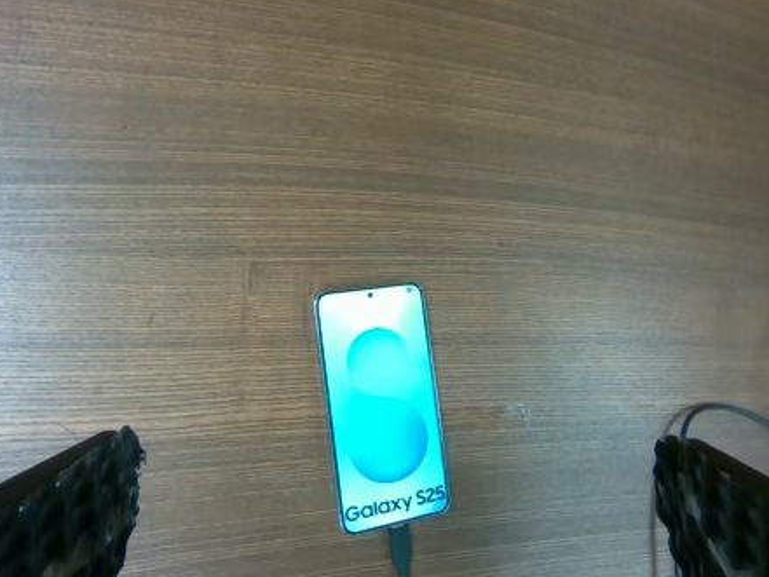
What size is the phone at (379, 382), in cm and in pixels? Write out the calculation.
Physical span ≈ 14.3 cm
Opposite edges: (368, 289), (397, 524)
Span in pixels = sqrt((397 - 368)^2 + (524 - 289)^2) = 237 px
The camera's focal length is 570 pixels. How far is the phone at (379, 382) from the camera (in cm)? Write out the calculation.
Depth = focal length * physical span / span in pixels = 570 * 14.3 / 237 = 34.4 cm
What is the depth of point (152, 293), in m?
0.32
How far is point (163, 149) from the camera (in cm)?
32.8
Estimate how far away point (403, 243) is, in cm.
37.0
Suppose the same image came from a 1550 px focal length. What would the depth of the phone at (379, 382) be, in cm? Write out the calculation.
Depth = focal length * physical span / span in pixels = 1550 * 14.3 / 237 = 93.5 cm
